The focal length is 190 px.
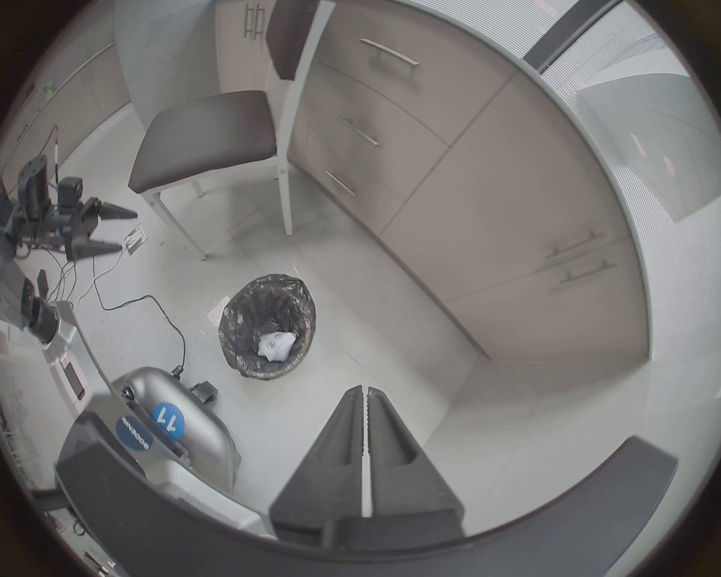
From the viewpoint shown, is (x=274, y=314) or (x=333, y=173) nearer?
(x=274, y=314)

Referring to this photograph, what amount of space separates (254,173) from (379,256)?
744 mm

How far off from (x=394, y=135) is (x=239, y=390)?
92.7 cm

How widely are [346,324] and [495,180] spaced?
661 millimetres

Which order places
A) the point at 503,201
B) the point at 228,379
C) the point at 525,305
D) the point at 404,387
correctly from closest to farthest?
the point at 503,201
the point at 525,305
the point at 228,379
the point at 404,387

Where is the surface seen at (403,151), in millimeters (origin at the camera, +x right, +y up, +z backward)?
(111, 351, -431)

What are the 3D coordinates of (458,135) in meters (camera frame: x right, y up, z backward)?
(0.206, 0.323, -0.318)

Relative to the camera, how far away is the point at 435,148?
374mm

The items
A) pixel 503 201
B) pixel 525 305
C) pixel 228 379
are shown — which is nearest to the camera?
pixel 503 201

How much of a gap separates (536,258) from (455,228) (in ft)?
0.751

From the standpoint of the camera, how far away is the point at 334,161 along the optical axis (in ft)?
1.996

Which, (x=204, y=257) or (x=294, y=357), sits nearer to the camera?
(x=294, y=357)

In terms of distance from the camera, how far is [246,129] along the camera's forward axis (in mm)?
348

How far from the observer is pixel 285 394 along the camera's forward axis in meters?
0.622

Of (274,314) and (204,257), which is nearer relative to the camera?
(274,314)

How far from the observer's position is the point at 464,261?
1.812ft

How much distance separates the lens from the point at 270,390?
609 millimetres

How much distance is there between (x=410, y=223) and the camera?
59.9 cm

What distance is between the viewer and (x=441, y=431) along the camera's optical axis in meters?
0.710

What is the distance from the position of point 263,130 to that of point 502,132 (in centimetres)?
52.9

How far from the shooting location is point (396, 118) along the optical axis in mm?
371

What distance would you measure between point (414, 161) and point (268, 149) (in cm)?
35.8

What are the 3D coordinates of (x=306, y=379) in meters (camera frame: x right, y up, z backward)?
(-0.200, -0.332, -0.658)
